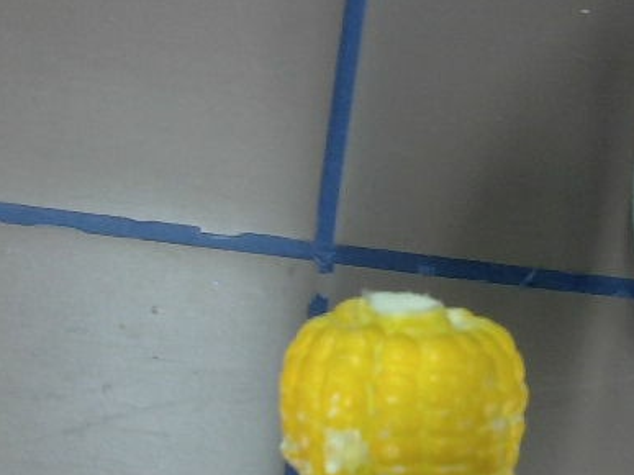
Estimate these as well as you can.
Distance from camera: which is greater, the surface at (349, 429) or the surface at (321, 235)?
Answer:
the surface at (321, 235)
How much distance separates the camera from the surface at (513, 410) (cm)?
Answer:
approximately 14.4cm
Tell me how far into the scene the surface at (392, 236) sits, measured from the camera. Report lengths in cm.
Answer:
approximately 37.6cm
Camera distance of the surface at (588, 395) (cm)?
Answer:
approximately 38.1cm
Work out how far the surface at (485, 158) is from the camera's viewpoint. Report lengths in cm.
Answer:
approximately 37.0cm
